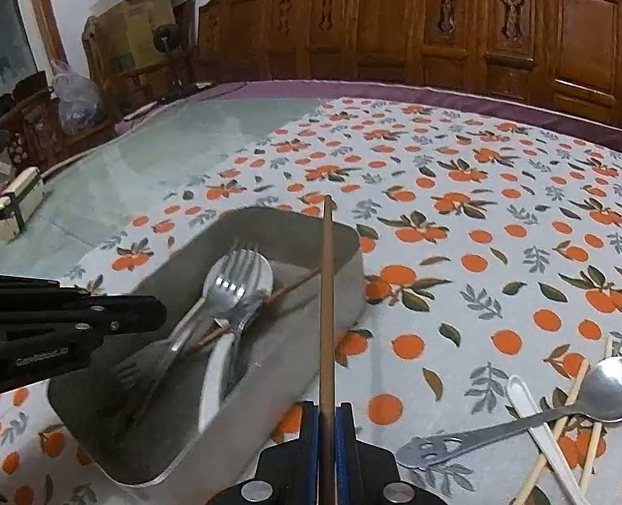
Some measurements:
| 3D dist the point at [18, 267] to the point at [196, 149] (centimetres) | 34.9 |
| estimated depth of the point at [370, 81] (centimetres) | 135.4 |
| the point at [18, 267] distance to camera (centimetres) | 45.5 |
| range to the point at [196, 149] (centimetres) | 64.1 |
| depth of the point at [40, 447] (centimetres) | 21.0 |
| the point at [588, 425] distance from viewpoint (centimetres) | 16.8 |
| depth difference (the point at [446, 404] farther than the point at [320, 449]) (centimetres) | 10.6 |
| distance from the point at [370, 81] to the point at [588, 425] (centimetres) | 140.1 |
